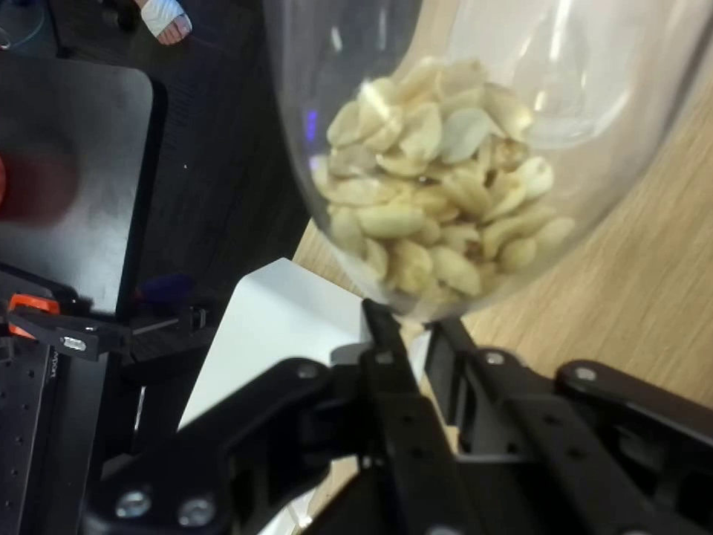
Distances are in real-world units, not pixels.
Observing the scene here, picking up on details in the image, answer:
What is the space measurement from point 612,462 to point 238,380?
224mm

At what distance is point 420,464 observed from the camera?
0.085 meters

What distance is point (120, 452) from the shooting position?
0.526 meters

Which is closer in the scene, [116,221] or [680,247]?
[680,247]

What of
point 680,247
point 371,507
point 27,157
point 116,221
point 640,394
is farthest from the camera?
point 27,157

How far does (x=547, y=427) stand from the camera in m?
0.098

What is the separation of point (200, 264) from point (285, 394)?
4.088 feet

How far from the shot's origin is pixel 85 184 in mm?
364

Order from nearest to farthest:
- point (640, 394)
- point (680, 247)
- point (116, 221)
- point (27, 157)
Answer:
point (640, 394), point (680, 247), point (116, 221), point (27, 157)

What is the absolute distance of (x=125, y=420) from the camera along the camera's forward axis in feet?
1.711

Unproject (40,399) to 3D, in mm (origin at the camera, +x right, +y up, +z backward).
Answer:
(-222, -93, -366)

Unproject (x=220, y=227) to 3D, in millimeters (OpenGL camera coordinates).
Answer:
(-327, 95, -1284)

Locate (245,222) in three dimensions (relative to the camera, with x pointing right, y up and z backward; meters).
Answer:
(-0.261, 0.105, -1.261)

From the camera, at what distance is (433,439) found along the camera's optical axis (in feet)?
0.305

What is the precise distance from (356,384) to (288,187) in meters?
1.126

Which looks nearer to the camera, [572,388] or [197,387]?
[572,388]

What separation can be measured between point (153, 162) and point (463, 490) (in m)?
0.329

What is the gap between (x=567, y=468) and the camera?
0.087 metres

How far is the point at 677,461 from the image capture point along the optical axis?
106 mm

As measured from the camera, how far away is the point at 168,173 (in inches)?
52.44

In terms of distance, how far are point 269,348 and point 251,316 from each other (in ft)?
0.063

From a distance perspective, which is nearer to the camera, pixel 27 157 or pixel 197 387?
pixel 197 387

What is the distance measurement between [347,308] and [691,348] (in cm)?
17.0
